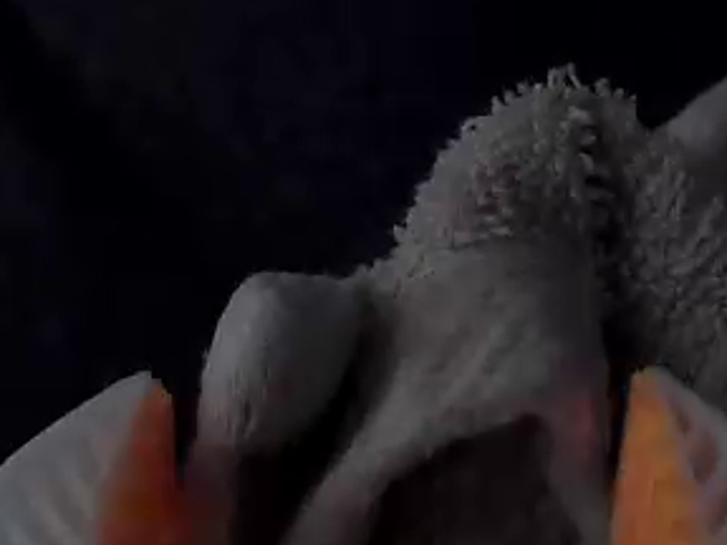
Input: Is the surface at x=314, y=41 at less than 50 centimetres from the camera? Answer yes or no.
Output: yes
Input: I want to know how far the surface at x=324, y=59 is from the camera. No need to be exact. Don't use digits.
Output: twenty-eight centimetres
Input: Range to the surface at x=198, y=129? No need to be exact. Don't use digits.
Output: thirty centimetres
